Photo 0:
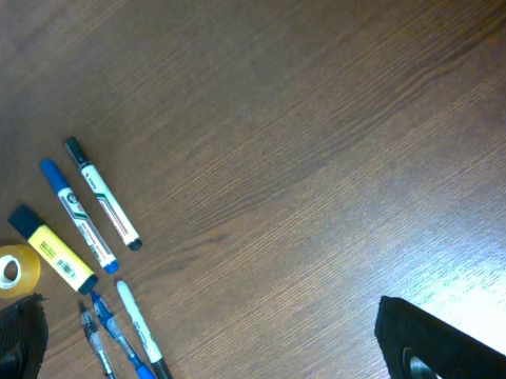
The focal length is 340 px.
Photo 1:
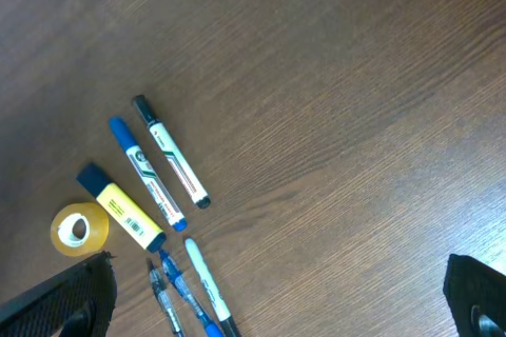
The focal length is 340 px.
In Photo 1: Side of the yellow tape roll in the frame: left.
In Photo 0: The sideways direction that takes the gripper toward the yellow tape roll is left.
